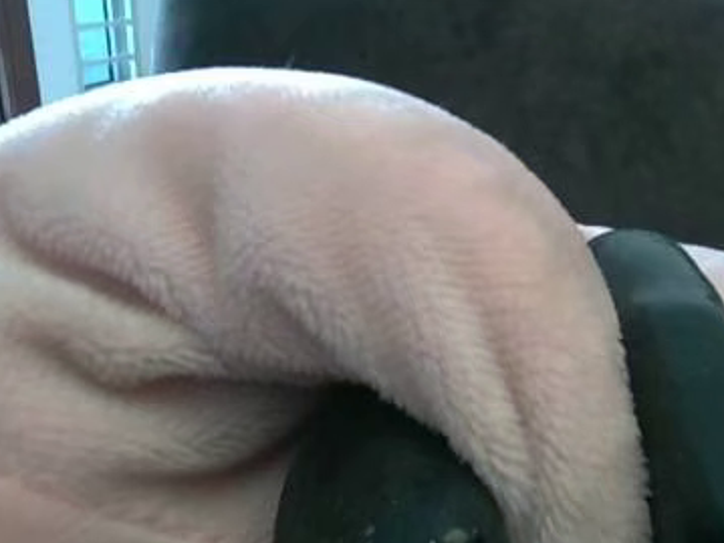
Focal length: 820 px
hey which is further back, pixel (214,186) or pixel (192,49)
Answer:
pixel (192,49)
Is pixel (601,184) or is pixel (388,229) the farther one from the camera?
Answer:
pixel (601,184)
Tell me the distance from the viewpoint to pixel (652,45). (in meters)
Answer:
0.459 m
